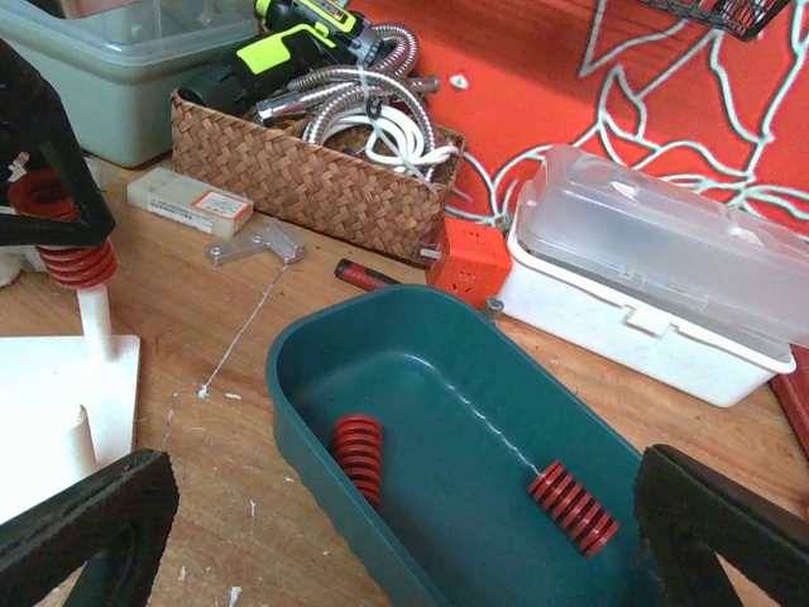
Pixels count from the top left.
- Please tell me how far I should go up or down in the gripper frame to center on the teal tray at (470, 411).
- The gripper's vertical error to the teal tray at (470, 411), expressed in its own frame, is 16 cm down.
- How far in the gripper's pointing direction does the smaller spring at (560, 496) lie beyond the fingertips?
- Counting only the direction the gripper points, the smaller spring at (560, 496) is ahead of the jaw tips by 15 cm.
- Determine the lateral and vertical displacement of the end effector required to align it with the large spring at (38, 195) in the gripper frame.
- Pointing the fingers straight at the large spring at (38, 195) calls for a shift of 16 cm to the left and 2 cm up.
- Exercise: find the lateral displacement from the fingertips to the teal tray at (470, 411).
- The side-to-side move that centers the gripper on the teal tray at (470, 411) is 5 cm to the right.
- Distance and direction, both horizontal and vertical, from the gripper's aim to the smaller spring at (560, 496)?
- The sideways and vertical offset from the gripper's axis to the smaller spring at (560, 496) is 10 cm to the right and 17 cm down.
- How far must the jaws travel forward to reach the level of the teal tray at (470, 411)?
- Ignoring sideways offset, the teal tray at (470, 411) is ahead of the fingertips along the approach axis by 22 cm.
